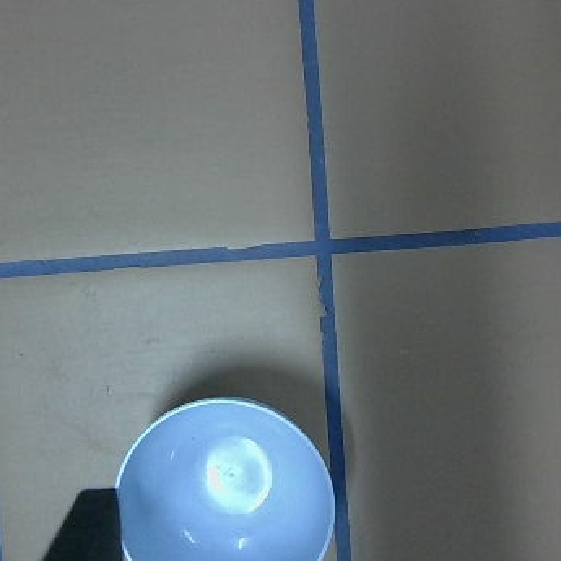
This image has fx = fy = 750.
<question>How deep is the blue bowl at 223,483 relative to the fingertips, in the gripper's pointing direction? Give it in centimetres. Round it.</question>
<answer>Projected onto the approach axis, the distance from the fingertips to the blue bowl at 223,483 comes to 34 centimetres.</answer>
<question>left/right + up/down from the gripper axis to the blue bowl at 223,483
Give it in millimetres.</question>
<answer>The in-plane displacement from the gripper axis to the blue bowl at 223,483 amounts to 58 millimetres left and 154 millimetres down.</answer>
